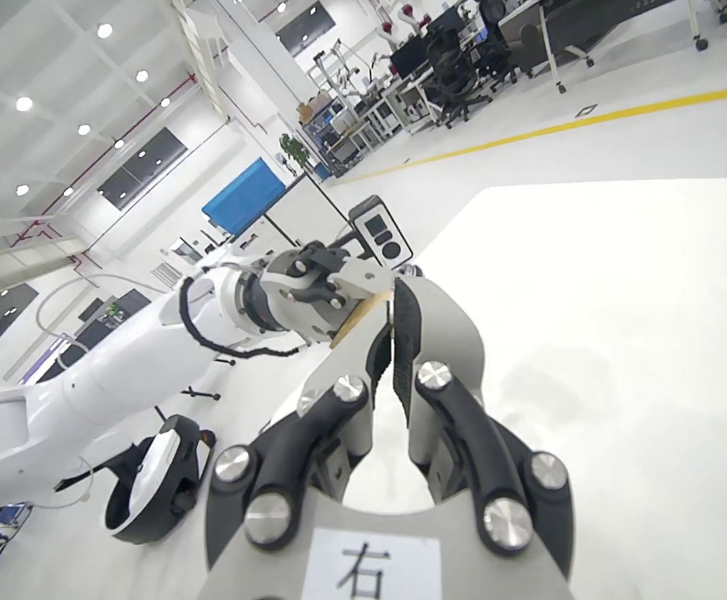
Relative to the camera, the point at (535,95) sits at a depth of 296 cm.
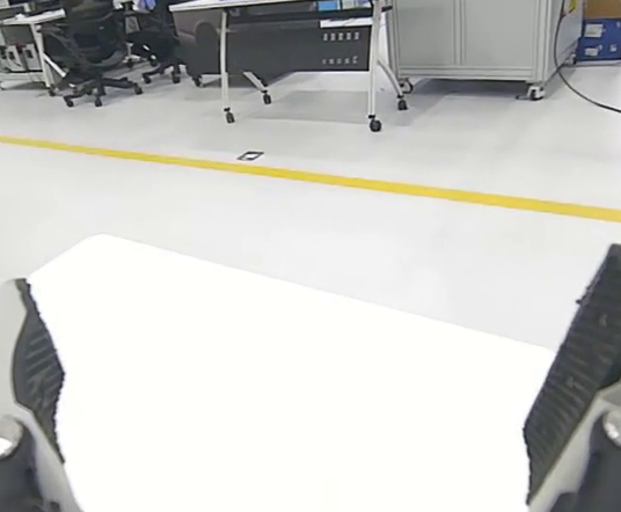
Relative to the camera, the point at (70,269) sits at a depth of 77 cm.
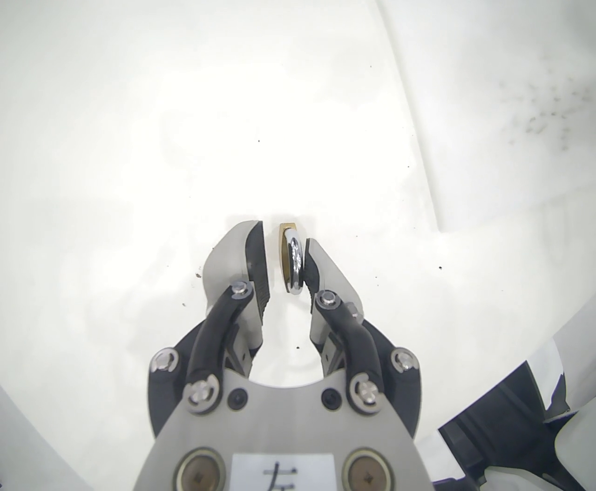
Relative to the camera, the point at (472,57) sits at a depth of 17 cm.
